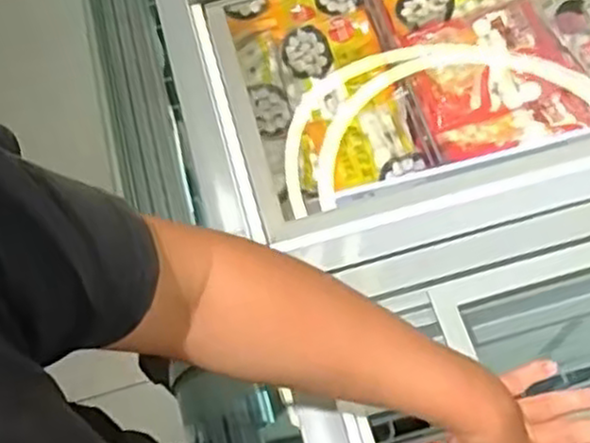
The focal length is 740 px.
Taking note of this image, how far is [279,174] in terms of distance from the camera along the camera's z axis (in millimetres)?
1108

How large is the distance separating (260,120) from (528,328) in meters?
0.572

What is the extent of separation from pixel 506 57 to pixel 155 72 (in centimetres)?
70.1

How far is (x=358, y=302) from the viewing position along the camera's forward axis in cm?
48.5

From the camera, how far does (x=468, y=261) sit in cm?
67.7

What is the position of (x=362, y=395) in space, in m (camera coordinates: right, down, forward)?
(0.042, 0.109, 0.496)

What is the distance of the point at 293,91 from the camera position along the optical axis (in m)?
1.239

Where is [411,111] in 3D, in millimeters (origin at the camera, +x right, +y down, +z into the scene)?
(178, -170, 1137)

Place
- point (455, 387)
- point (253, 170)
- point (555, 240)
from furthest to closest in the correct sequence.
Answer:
point (253, 170) > point (555, 240) > point (455, 387)

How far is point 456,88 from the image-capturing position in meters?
1.118

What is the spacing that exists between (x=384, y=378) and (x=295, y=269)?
9.0cm

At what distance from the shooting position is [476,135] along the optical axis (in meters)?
1.095

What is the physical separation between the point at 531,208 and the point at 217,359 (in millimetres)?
367

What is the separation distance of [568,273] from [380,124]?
502mm

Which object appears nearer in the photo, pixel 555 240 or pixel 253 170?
pixel 555 240

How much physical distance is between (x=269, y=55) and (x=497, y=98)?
383mm

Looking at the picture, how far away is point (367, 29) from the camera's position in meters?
1.230

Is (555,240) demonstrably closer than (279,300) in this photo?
No

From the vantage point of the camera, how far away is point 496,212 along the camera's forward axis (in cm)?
69.3

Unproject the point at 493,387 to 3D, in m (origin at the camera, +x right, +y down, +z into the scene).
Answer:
(0.134, 0.110, 0.529)

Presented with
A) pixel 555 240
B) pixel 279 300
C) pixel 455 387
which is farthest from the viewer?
pixel 555 240

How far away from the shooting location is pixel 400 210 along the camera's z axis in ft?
2.330

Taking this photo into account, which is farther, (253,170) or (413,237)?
(253,170)
